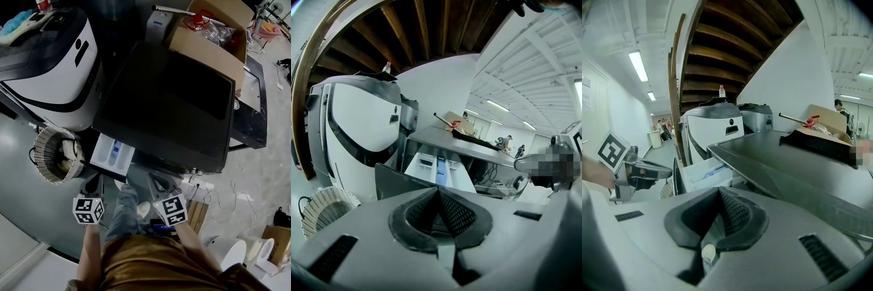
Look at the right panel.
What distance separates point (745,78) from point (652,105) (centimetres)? ~466.2 centimetres
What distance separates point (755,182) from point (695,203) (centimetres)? ~12.2 centimetres
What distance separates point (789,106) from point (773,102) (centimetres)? ~27.4 centimetres
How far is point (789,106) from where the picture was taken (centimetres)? Maybe 112.7 centimetres.
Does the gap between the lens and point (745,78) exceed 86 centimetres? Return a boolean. True
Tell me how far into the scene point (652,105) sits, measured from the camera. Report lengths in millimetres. Around 3276 millimetres.
